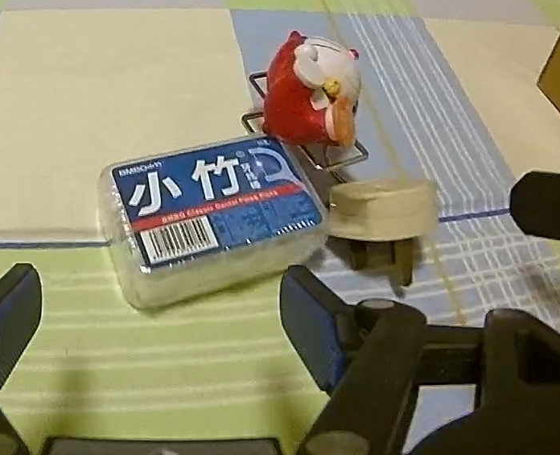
Prompt: What distance is there between point (x=137, y=334) and point (x=184, y=368)? (in metres) Roughly is fine.
Response: roughly 0.02 meters

Prompt: Calculate the distance from the cream plug adapter at (x=380, y=218) to the blue label at (x=212, y=232). (in metres) Roughly is fine.
Response: roughly 0.07 meters

Prompt: What distance separates the cream plug adapter at (x=380, y=218) from the camera? (in metres) Roughly is fine.
Response: roughly 0.24 meters

